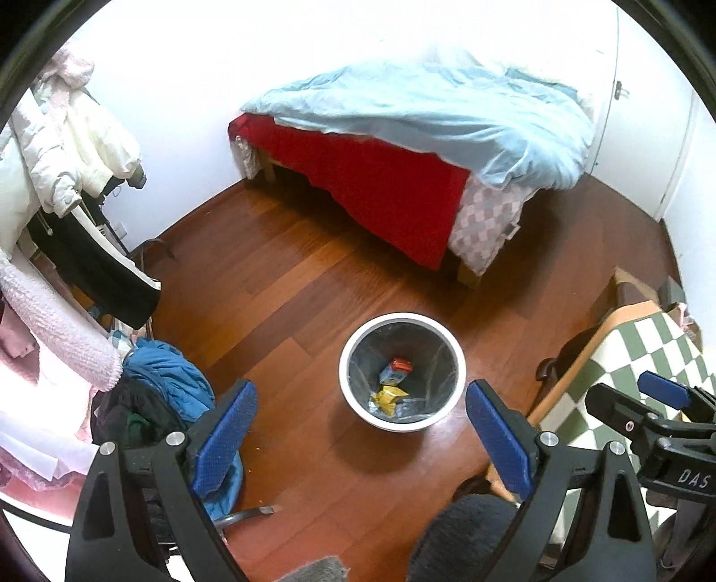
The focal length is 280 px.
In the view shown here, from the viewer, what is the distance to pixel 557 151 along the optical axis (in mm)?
551

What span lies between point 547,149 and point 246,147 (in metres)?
1.50

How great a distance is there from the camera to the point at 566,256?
40.89 inches

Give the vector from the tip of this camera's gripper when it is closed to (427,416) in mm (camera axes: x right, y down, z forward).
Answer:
(126, 176, 344)

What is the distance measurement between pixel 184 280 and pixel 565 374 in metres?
1.44

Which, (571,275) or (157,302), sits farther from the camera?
(571,275)

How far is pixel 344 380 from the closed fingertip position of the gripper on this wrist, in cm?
40.2

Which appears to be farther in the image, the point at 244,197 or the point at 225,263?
the point at 244,197

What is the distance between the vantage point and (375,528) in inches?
20.83

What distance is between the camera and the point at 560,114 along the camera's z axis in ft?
3.25

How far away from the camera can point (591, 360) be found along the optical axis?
1.175ft

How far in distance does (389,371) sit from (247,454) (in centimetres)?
48.2

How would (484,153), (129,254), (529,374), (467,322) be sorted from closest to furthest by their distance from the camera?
1. (484,153)
2. (529,374)
3. (467,322)
4. (129,254)

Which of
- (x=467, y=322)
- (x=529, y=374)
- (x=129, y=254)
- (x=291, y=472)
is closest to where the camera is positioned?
(x=291, y=472)

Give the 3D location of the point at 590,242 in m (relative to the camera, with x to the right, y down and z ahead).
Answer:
(1.271, -0.334, 1.095)

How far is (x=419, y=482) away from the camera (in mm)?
600

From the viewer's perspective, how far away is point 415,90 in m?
1.01

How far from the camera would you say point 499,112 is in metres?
0.75

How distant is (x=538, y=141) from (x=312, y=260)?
0.92 m

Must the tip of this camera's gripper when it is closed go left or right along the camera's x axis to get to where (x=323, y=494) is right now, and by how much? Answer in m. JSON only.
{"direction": "left", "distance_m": 0.097}

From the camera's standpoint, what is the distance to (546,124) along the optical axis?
753 millimetres

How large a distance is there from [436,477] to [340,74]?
6.605ft

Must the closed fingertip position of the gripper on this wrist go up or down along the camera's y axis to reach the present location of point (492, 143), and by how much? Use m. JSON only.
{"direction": "up", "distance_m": 0.393}

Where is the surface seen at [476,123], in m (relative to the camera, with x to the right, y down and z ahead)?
(0.271, -0.420, 0.501)

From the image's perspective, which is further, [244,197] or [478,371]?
[244,197]

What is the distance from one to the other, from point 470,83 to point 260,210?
168.5 centimetres

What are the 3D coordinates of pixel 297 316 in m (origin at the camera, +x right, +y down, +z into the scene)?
(-0.220, 0.045, 0.946)
